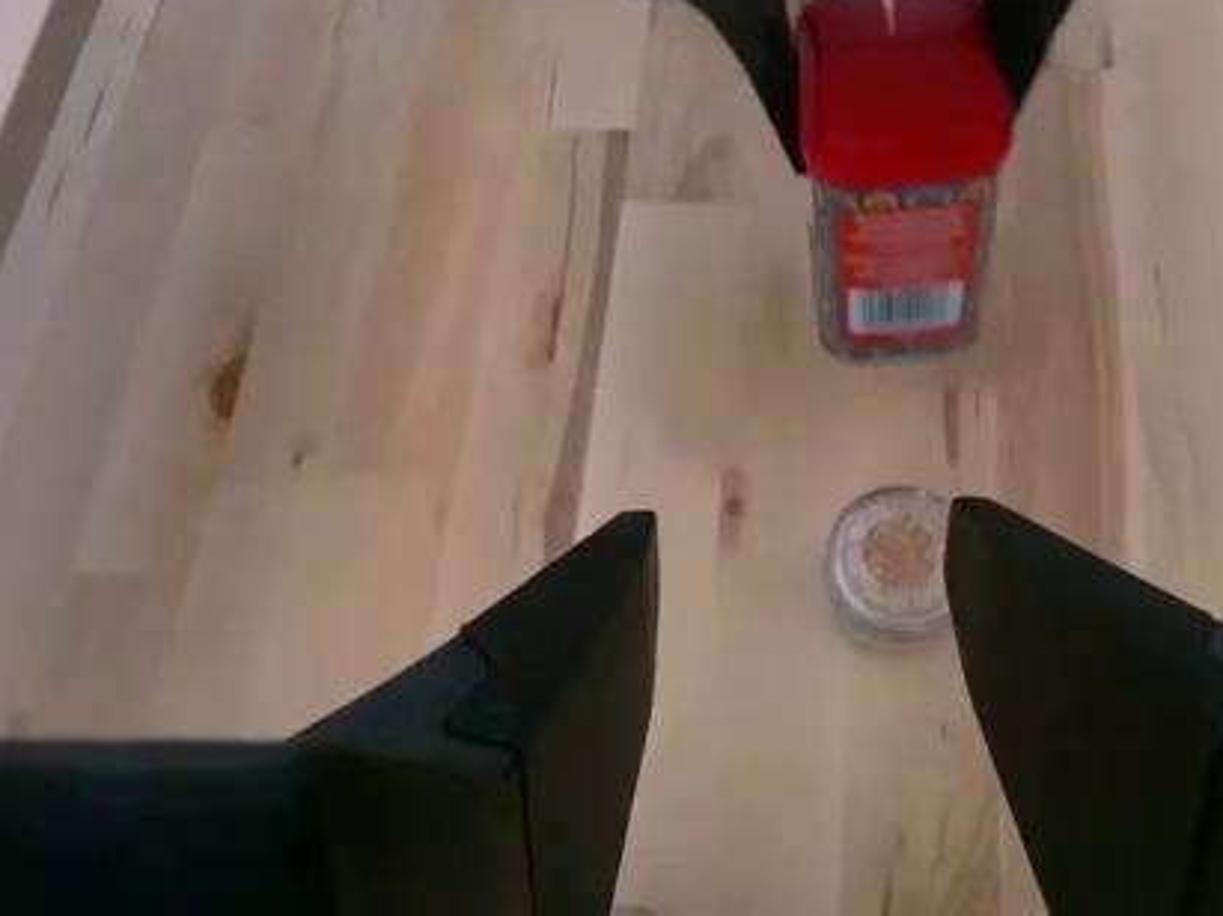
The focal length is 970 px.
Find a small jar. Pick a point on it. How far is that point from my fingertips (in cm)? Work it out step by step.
Where the fingertips would meet: pixel (808, 558), depth ~ 11.0 cm
Small jar: pixel (906, 111), depth ~ 22.1 cm
Ahead = object depth - fingertip depth = 22.1 - 11.0 = 11.1 cm
Right of the fingertips ~ 3.3 cm
Down from the fingertips ~ -8.3 cm
Total distance = sqrt(ahead**2 + right**2 + down**2) = sqrt(11.1**2 + 3.3**2 + (-8.3)**2) = 14.2 cm
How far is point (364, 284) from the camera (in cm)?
35.4
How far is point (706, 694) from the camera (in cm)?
29.2
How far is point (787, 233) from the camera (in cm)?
34.3
